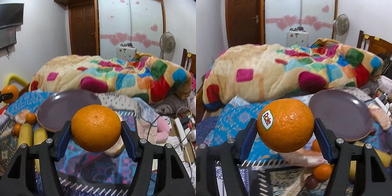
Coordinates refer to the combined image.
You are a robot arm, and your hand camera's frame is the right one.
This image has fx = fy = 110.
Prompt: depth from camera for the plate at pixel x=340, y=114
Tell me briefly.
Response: The distance between the lens and the plate at pixel x=340, y=114 is 27.2 centimeters.

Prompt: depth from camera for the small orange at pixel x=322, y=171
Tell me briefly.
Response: The distance between the lens and the small orange at pixel x=322, y=171 is 13.8 centimeters.

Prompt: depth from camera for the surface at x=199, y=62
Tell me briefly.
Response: The distance between the lens and the surface at x=199, y=62 is 102.5 centimeters.

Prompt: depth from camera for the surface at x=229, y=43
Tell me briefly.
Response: The distance between the lens and the surface at x=229, y=43 is 197.2 centimeters.

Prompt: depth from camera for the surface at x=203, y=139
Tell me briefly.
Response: The distance between the lens and the surface at x=203, y=139 is 25.8 centimeters.

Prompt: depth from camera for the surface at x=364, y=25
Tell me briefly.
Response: The distance between the lens and the surface at x=364, y=25 is 109.6 centimeters.

